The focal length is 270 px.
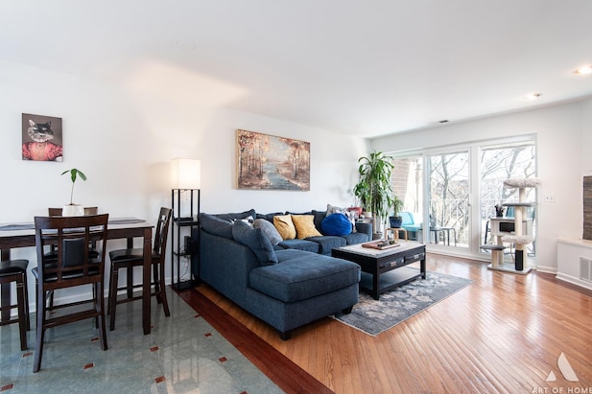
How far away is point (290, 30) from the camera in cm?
221

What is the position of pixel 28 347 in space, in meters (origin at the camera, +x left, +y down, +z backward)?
(2.04, 1.15, -2.10)

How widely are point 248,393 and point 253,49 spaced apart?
8.73 ft

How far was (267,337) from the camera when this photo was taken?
229 centimetres

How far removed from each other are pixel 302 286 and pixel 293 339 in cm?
45

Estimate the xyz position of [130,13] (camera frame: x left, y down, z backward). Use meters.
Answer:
(1.21, -1.35, -2.00)

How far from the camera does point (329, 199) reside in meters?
5.74

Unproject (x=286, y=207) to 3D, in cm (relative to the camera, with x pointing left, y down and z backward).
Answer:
(17, 19, -493)

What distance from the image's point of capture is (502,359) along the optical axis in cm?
197

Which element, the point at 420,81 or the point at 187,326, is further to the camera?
the point at 420,81

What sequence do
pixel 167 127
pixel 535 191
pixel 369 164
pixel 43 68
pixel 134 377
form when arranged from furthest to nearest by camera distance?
pixel 369 164
pixel 535 191
pixel 167 127
pixel 43 68
pixel 134 377

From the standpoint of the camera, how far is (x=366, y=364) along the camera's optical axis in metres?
1.92

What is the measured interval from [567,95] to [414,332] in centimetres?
391

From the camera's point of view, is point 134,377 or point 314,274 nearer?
point 134,377

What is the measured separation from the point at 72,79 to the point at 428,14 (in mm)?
3572

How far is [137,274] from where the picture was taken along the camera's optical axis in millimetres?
3345

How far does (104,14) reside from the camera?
202 cm

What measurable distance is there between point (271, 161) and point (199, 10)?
2.80 metres

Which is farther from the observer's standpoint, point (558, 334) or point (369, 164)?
point (369, 164)

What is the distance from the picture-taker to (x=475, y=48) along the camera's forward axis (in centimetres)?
250

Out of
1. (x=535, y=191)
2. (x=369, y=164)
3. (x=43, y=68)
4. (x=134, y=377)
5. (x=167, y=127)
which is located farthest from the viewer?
(x=369, y=164)

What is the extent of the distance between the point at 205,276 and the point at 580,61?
4662 millimetres

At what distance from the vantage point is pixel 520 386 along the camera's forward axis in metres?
1.70
